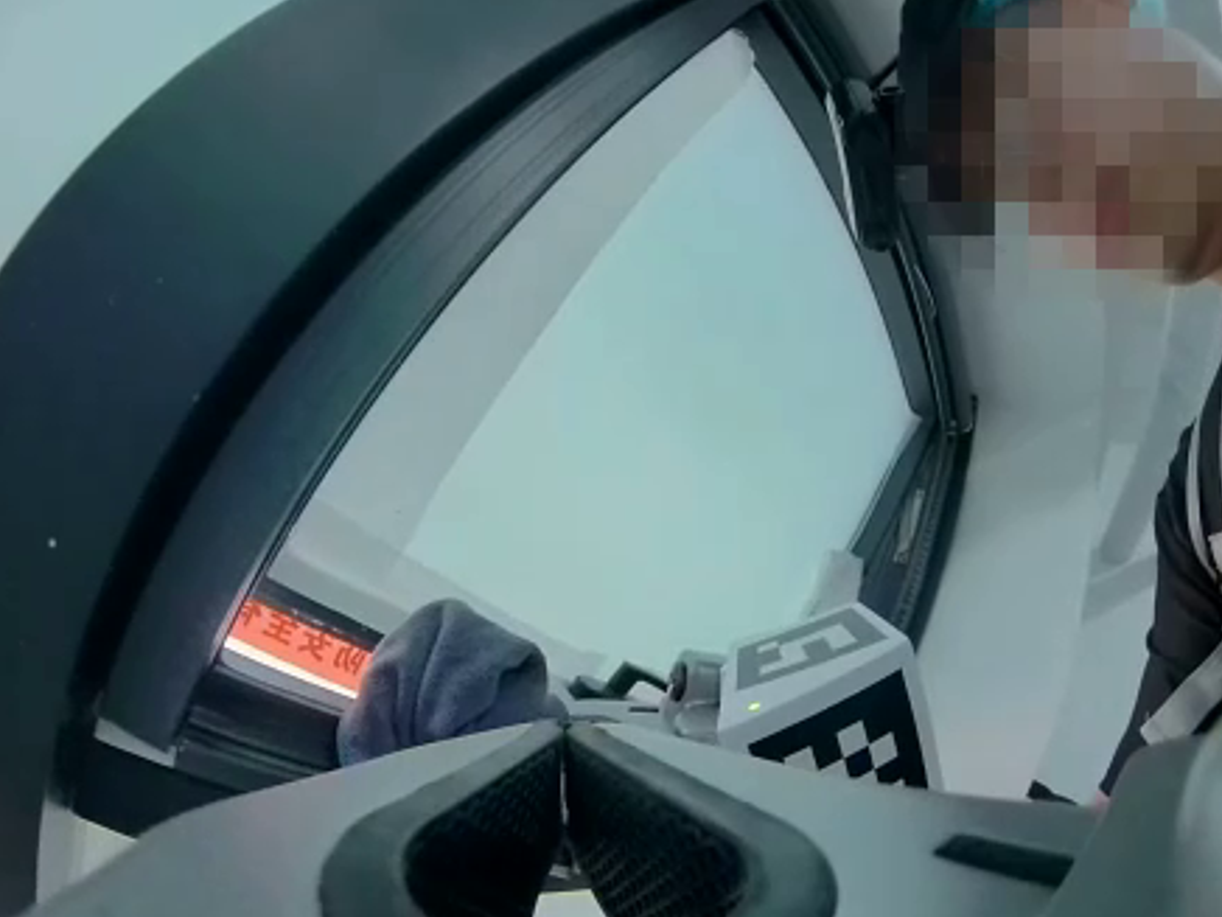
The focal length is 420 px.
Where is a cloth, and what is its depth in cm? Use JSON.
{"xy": [447, 674], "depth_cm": 17.7}
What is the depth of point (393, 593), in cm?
34.9
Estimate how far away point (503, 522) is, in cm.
38.2
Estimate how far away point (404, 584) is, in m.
0.35
